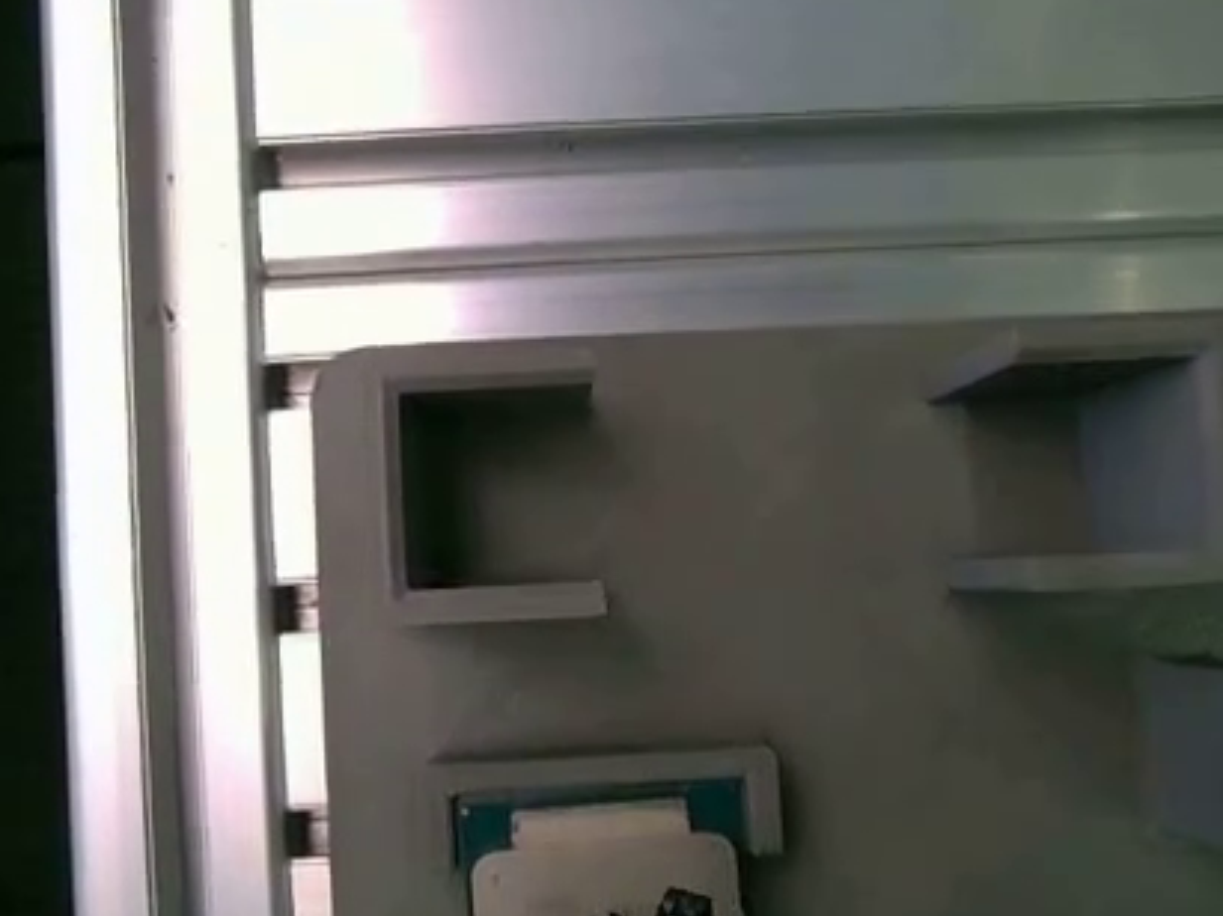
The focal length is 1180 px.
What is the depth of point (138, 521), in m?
0.21
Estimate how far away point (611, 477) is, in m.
0.21
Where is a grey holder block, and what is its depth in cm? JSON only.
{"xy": [1099, 432], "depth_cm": 20.0}
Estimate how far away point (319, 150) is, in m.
0.22
